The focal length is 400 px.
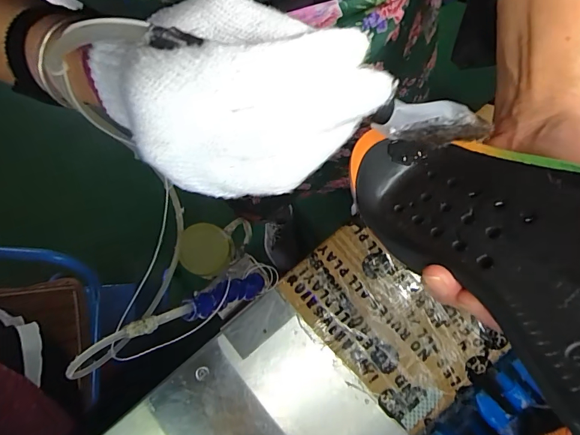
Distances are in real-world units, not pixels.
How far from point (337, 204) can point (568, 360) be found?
1093 mm

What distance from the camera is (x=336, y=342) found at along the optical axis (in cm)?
49.0

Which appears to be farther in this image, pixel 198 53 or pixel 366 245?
pixel 366 245

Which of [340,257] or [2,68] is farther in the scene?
[340,257]

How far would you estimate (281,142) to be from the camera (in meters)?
0.174

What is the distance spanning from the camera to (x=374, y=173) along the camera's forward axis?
0.842 feet

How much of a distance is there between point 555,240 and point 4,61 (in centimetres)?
35.1

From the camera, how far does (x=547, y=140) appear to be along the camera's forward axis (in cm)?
20.7

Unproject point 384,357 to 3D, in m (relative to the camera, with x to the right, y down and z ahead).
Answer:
(0.116, 0.172, 0.483)

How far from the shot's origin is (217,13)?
6.90 inches

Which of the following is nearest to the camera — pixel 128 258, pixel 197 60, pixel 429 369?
pixel 197 60

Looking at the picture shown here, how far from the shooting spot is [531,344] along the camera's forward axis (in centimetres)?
16.1

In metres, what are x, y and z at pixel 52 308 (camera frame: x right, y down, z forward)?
(-0.467, 0.178, 0.772)

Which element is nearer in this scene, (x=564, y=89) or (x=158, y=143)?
(x=158, y=143)

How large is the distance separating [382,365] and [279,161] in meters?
0.386

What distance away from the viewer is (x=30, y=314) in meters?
0.726

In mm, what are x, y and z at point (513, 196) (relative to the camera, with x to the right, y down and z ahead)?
(113, -11, 203)

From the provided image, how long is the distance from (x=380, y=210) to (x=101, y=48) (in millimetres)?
183

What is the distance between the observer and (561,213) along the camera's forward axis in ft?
0.614

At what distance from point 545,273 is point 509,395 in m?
0.405

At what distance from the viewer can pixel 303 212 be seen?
1.234m

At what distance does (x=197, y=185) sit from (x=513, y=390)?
1.636 feet

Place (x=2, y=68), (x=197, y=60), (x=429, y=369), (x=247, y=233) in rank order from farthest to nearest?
(x=247, y=233) → (x=429, y=369) → (x=2, y=68) → (x=197, y=60)
